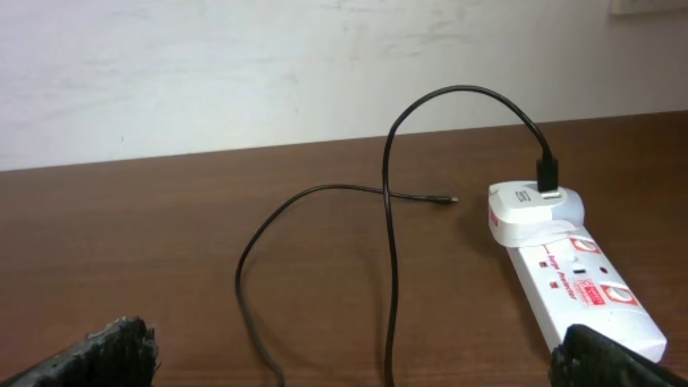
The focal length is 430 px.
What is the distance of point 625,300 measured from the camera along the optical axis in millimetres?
283

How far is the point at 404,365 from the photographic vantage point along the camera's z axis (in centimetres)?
28.9

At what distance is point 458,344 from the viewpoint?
11.69 inches

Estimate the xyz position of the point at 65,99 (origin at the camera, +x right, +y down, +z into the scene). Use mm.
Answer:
(-391, -132, 609)

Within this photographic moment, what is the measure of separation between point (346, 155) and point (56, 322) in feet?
1.19

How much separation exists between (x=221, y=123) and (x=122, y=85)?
141 mm

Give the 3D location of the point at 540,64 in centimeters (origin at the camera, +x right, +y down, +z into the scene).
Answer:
(26.7, -17.6, 56.8)

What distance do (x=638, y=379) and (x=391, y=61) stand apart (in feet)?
1.79

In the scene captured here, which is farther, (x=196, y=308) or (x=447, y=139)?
(x=447, y=139)

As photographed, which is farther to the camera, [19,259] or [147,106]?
[147,106]

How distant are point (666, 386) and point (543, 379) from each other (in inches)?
9.17

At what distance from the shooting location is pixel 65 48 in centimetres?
57.5

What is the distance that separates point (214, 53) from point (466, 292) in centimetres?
44.5

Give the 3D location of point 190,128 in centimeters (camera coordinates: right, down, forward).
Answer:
(-22.1, -9.4, 62.6)

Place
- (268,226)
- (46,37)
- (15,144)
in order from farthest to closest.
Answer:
(15,144) > (46,37) > (268,226)

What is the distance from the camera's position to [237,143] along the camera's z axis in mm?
635

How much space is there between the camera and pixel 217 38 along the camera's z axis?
0.56 m

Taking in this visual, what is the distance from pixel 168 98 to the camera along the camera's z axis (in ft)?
1.98

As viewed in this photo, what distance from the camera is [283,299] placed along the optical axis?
0.36m

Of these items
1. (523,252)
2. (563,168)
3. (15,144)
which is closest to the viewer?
(523,252)

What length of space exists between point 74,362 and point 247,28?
54.6 centimetres

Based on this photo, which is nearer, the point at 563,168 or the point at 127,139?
the point at 563,168

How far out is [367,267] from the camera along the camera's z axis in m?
0.38
